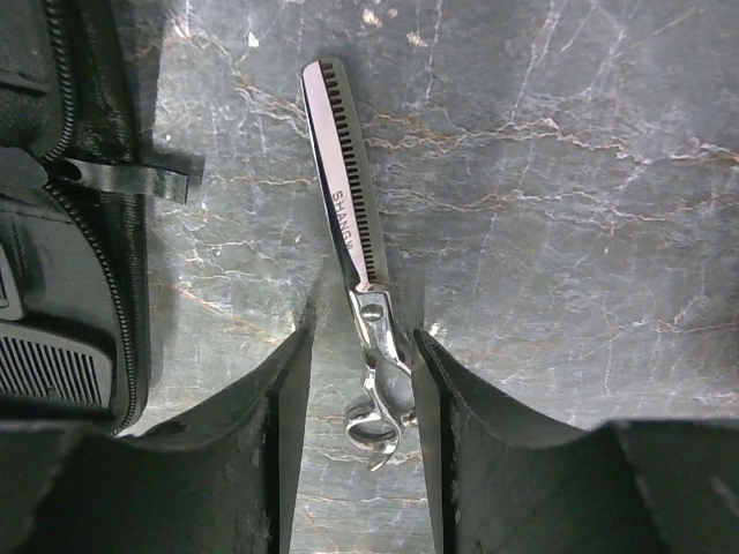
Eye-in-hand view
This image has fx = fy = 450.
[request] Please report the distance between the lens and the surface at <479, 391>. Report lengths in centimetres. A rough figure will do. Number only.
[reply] 9
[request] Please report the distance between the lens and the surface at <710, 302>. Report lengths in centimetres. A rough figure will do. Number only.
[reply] 15
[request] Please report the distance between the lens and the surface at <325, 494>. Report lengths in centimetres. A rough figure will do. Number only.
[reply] 22
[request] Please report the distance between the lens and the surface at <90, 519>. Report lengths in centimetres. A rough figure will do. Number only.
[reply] 4
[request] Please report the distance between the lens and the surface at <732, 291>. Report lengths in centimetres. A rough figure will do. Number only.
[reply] 15
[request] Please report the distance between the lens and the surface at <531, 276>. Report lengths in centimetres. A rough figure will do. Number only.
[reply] 14
